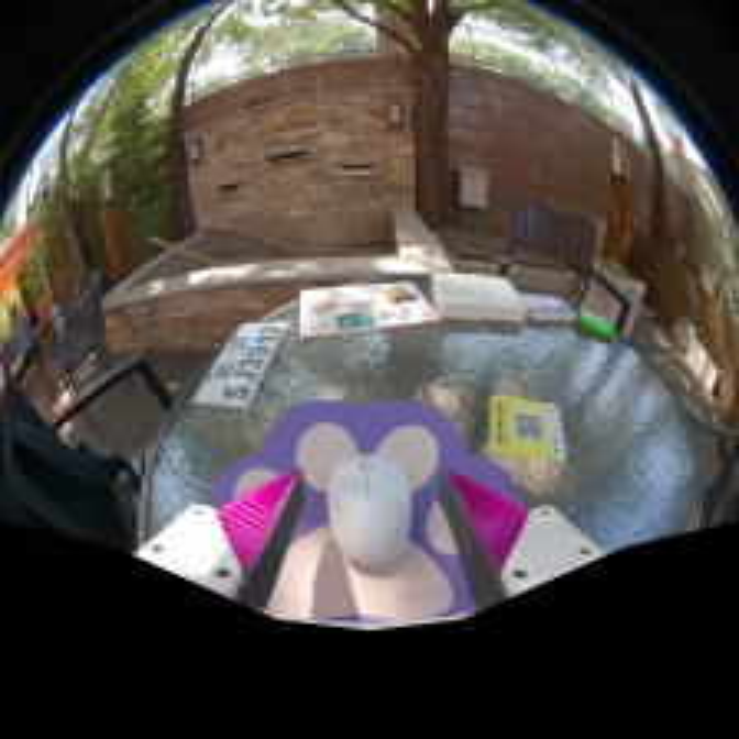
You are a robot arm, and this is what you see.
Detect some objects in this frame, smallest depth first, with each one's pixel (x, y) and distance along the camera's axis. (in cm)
1. purple paw mouse pad: [427, 582], 16.4 cm
2. white computer mouse: [367, 496], 18.3 cm
3. yellow QR code card: [519, 427], 27.3 cm
4. colorful printed paper: [239, 371], 34.7 cm
5. green marker: [588, 321], 40.8 cm
6. white box: [456, 295], 43.4 cm
7. colorful printed paper: [328, 311], 45.7 cm
8. black patio chair: [539, 229], 108.7 cm
9. gray electrical box: [473, 186], 246.8 cm

